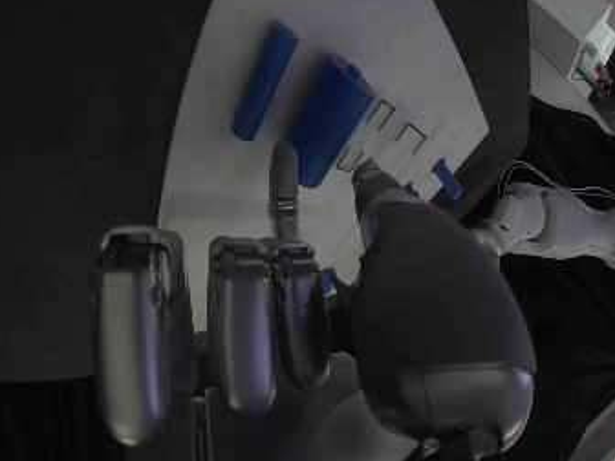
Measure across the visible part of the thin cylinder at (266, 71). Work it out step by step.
True size ~ 5.1 cm
Edge pixels: (237, 136), (286, 28)
Apparent size = sqrt((286 - 237)**2 + (136 - 28)**2) = 119 px
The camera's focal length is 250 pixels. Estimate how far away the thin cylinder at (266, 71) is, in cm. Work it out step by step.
Depth = focal length * true size / apparent size = 250 * 5.1 / 119 = 10.7 cm
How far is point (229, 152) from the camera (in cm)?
14.1
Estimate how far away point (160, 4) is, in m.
0.073
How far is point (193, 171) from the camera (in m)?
0.135
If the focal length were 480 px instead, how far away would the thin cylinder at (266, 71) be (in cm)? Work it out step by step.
Depth = focal length * true size / apparent size = 480 * 5.1 / 119 = 20.6 cm
